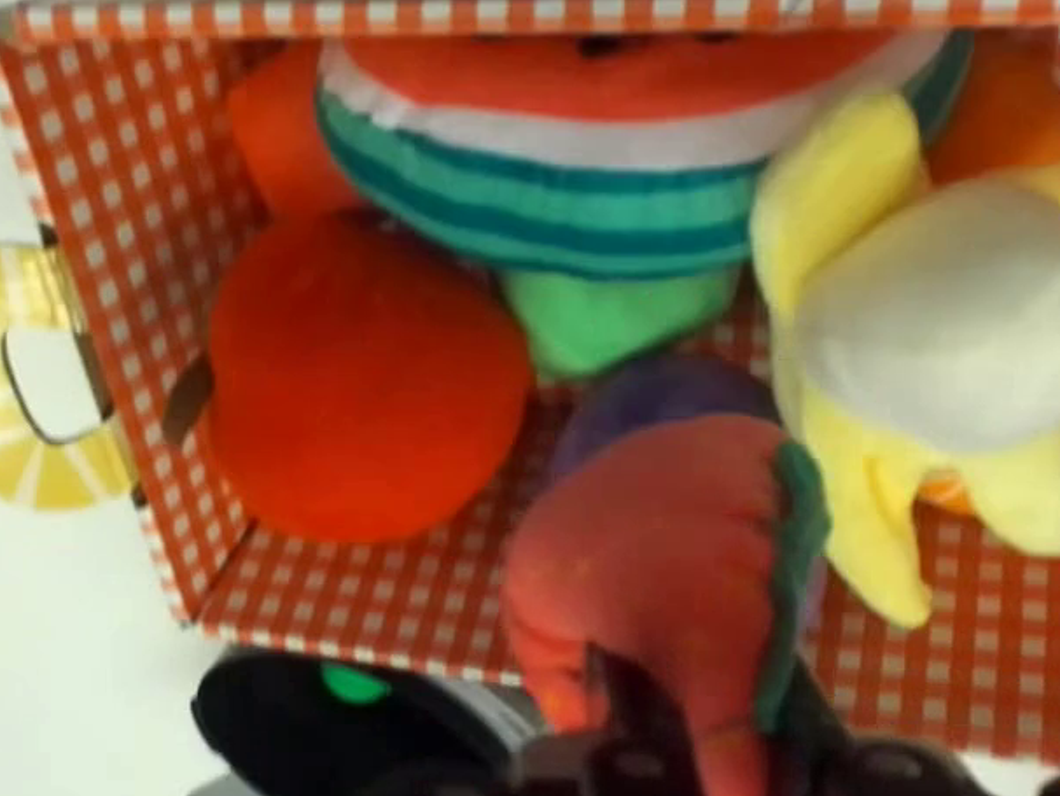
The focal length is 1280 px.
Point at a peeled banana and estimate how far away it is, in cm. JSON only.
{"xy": [959, 324], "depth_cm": 21.4}
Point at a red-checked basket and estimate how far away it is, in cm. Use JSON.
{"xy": [887, 679], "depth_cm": 31.6}
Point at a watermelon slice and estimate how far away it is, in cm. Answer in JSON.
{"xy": [550, 212], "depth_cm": 26.7}
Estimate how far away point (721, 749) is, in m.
0.140
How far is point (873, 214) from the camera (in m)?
0.231
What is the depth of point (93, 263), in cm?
31.2
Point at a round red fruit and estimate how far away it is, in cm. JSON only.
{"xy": [373, 392], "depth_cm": 29.0}
